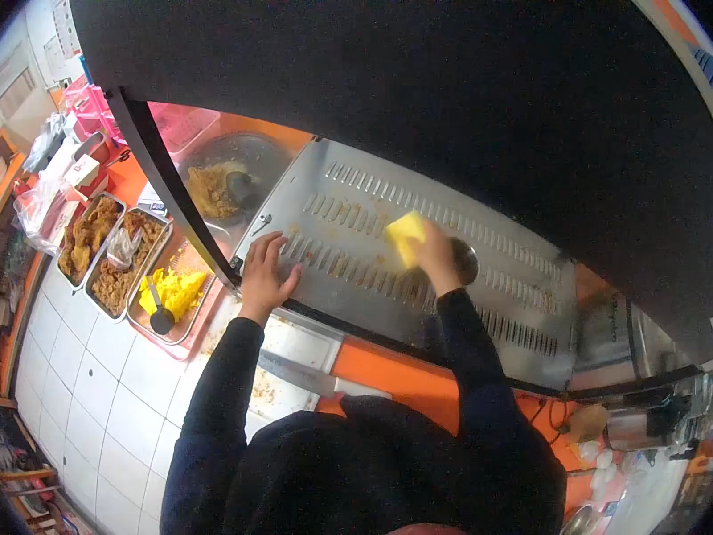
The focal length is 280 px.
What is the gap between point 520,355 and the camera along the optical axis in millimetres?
523

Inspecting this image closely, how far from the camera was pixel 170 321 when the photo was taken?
506mm

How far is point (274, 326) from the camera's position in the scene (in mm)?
581

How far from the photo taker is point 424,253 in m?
0.514

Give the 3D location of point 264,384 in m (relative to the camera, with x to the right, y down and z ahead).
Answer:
(-0.195, 0.249, 0.521)

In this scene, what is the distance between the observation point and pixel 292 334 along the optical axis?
1.911 feet

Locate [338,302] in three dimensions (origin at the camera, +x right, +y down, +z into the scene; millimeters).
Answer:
(-33, 66, 507)

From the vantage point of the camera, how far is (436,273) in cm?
49.8

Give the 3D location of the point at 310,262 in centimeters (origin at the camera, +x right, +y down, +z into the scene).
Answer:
(-9.0, -1.0, 52.8)

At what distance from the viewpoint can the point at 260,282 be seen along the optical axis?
427 mm

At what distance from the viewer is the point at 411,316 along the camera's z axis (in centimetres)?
52.0

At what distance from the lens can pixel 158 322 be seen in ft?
1.605

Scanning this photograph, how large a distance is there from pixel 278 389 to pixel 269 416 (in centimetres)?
6.6

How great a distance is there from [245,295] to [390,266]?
0.287 metres
